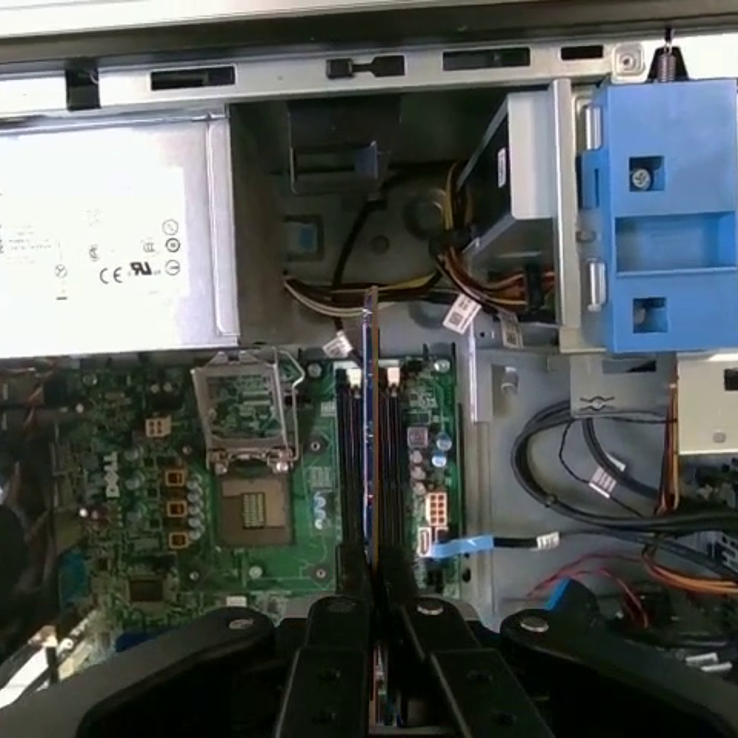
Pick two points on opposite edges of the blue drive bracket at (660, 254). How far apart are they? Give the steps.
Real span ≈ 8.1 cm
Edge pixels: (657, 83), (663, 350)
Span in pixels = √((663 - 657)² + (350 - 83)²) = 267 px
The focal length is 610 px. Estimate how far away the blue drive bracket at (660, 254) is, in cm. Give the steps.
Distance from the camera = focal length × real span / span in pixels = 610 × 8.1 / 267 = 18.5 cm
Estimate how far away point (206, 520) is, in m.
0.354
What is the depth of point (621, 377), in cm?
29.7
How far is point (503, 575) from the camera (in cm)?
36.2
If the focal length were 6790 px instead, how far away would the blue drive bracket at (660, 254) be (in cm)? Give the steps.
Distance from the camera = focal length × real span / span in pixels = 6790 × 8.1 / 267 = 206.0 cm
